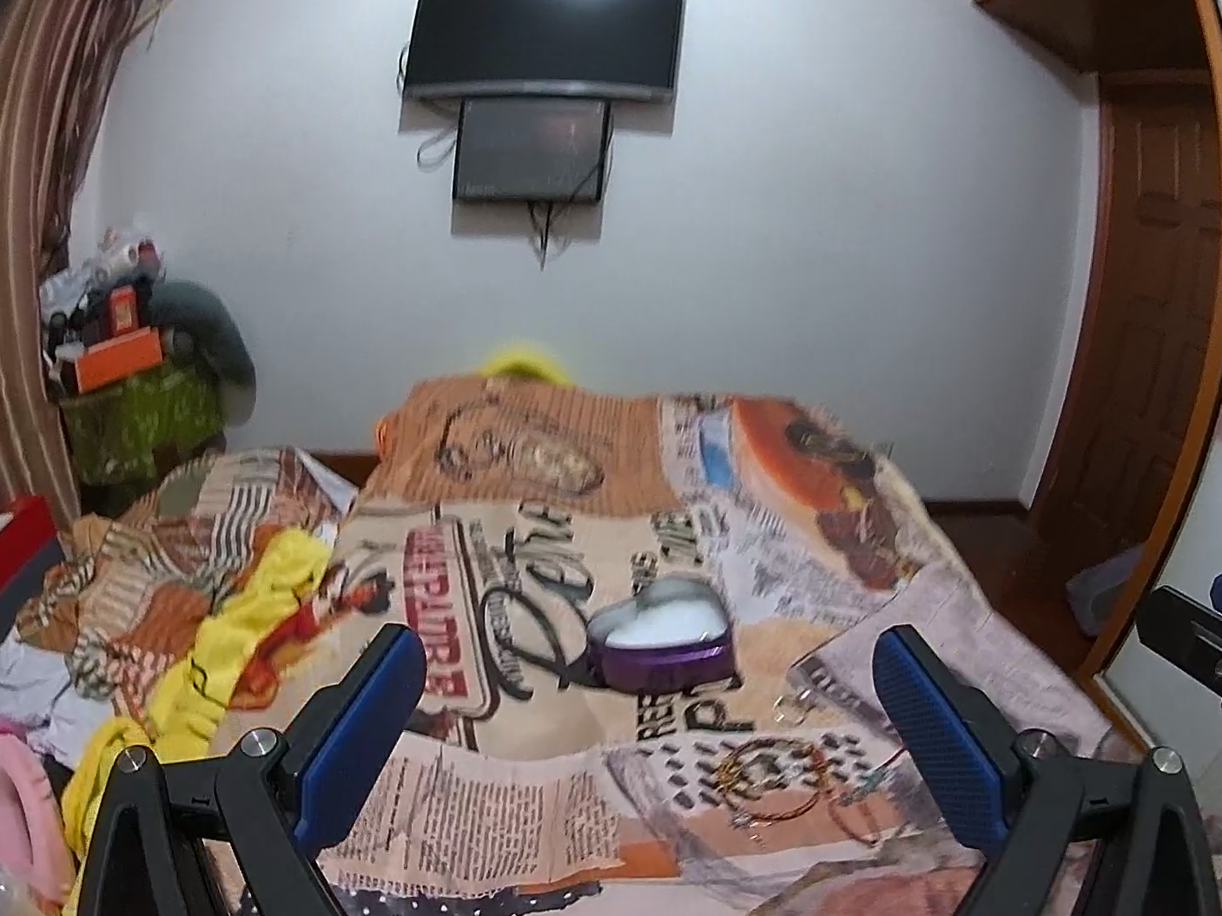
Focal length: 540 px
The purple heart-shaped box has a width of 95 millimetres.
Straight-line distance, the TV at pixel column 586, row 29 to the purple heart-shaped box at pixel column 663, row 641: 1468 millimetres.
In camera coordinates, the purple heart-shaped box has a depth of 328 millimetres.
The camera depth at the TV at pixel column 586, row 29 is 1028 millimetres.
